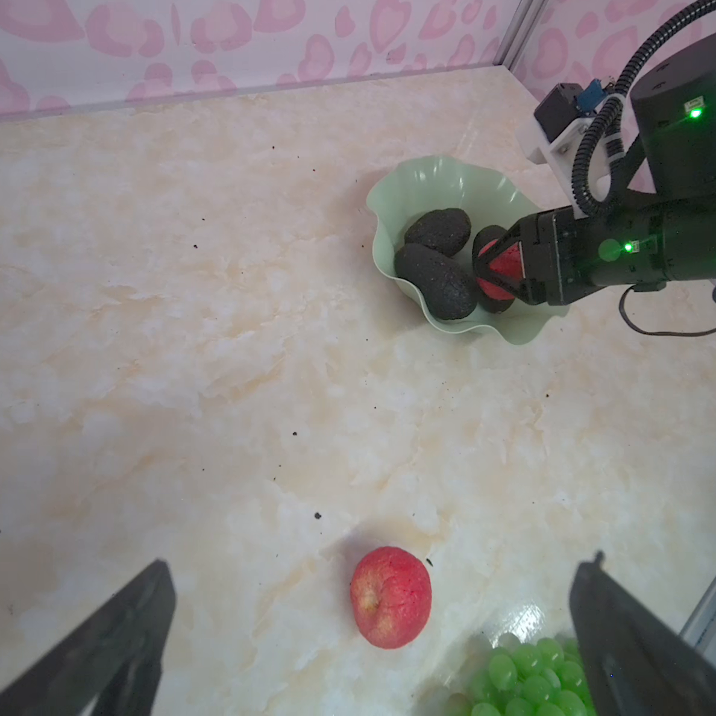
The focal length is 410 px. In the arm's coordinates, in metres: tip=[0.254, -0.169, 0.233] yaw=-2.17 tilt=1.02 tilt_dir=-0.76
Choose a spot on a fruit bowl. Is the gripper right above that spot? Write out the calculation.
Fruit bowl: pixel (434, 182)
Spot straight below the gripper: (283, 605)
Offset right in the picture ≈ 0.126 m
Offset up in the picture ≈ 0.386 m
Picture right, in the arm's axes = (cos(yaw), sin(yaw)) = (cos(-2.17), sin(-2.17)) = (-0.564, -0.826)
Picture up, in the arm's axes = (-sin(yaw), cos(yaw)) = (0.826, -0.564)
Move = offset right * picture right + offset up * picture up = 0.126 * (-0.564, -0.826) + 0.386 * (0.826, -0.564) = (0.248, -0.322) m
Goal = tip + move = (0.254, -0.169) + (0.248, -0.322) = (0.502, -0.491) m
Length of the move = sqrt(0.248^2 + (-0.322)^2) = 0.406 m
Lined up (within 0.02 m)? 0.406 >= 0.02, so no
